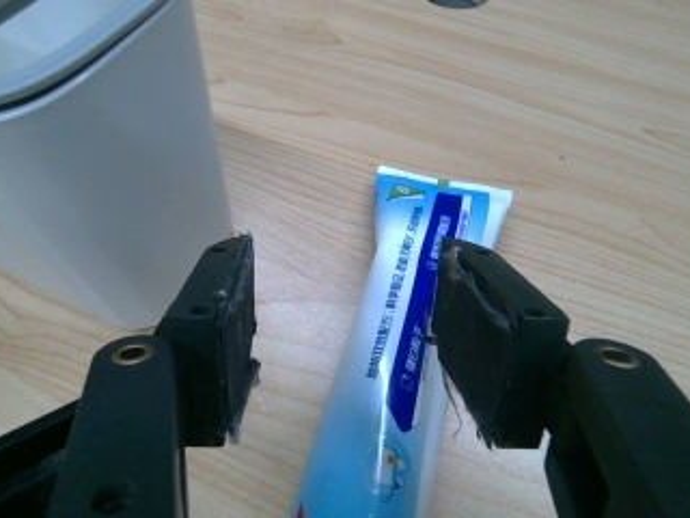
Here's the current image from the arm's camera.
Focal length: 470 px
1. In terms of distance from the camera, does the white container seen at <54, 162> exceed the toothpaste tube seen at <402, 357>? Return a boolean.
False
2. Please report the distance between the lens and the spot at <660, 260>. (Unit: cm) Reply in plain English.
The distance from the camera to the spot at <660, 260> is 21.2 cm.
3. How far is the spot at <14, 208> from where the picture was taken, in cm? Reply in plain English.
The range from the camera to the spot at <14, 208> is 11.0 cm.
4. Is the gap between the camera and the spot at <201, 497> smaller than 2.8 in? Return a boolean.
False
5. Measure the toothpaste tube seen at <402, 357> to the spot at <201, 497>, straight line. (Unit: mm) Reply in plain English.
The actual distance between the toothpaste tube seen at <402, 357> and the spot at <201, 497> is close to 81 mm.
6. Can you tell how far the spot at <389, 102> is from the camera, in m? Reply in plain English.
Along the camera's viewing axis, the spot at <389, 102> is 0.256 m out.
